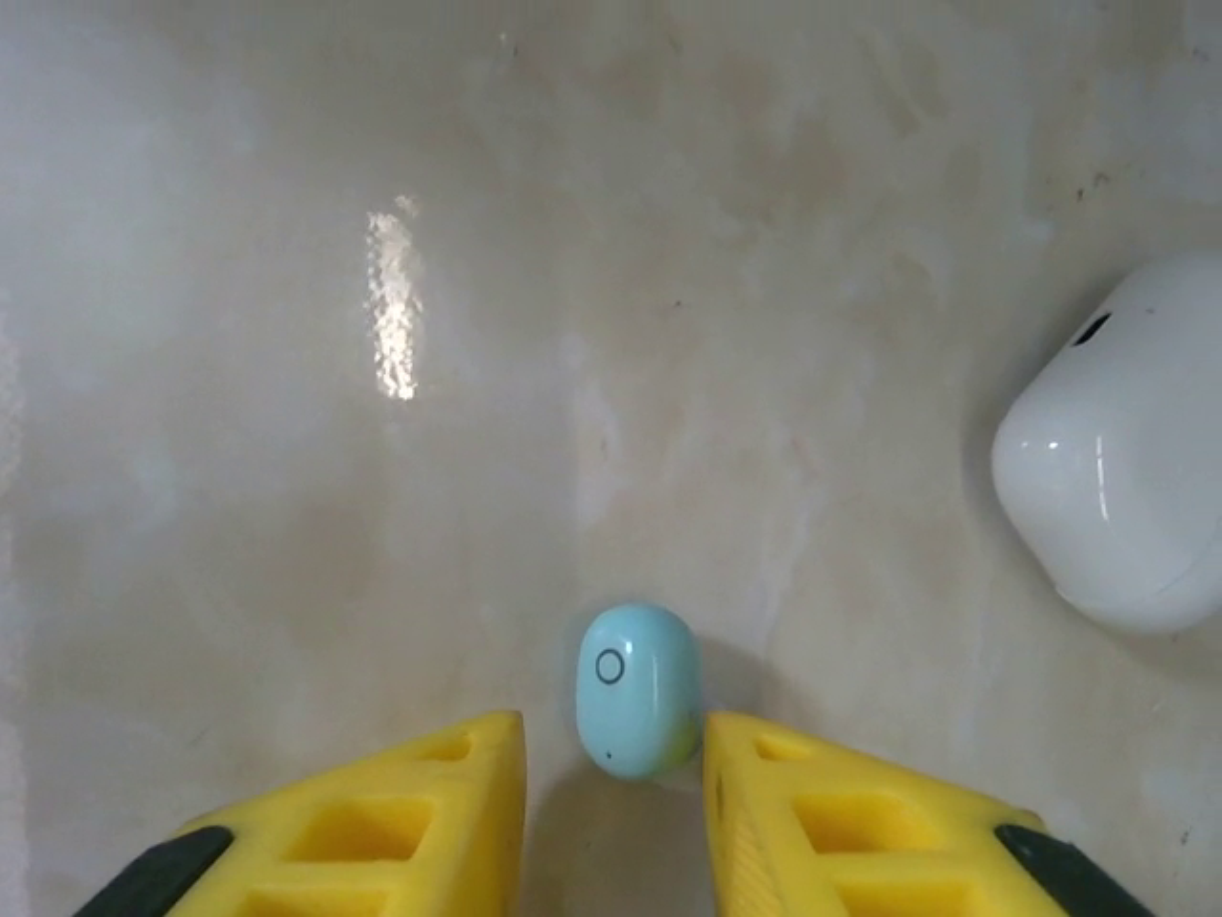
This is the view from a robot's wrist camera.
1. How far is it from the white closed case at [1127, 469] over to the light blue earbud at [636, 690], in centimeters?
approximately 7.7 cm
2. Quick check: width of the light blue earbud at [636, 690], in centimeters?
approximately 1.6 cm
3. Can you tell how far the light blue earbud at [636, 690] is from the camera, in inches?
approximately 3.6 in
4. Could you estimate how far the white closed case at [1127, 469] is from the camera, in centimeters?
approximately 10.7 cm
